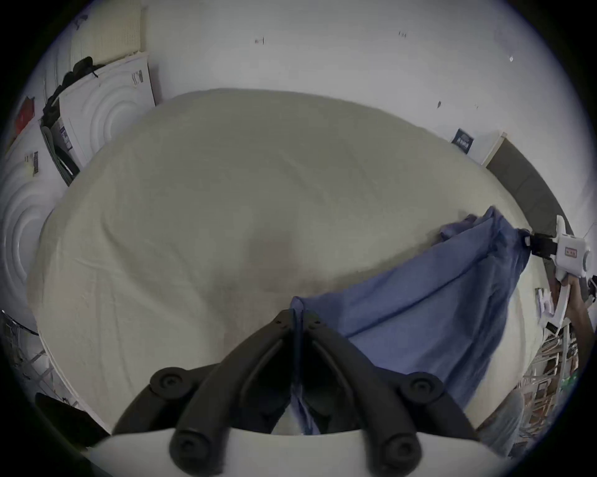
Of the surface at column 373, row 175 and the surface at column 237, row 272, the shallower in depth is the surface at column 237, row 272.
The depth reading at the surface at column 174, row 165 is 10 in.
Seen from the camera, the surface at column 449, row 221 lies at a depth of 10 in.
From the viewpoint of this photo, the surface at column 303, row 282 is 7 in away.
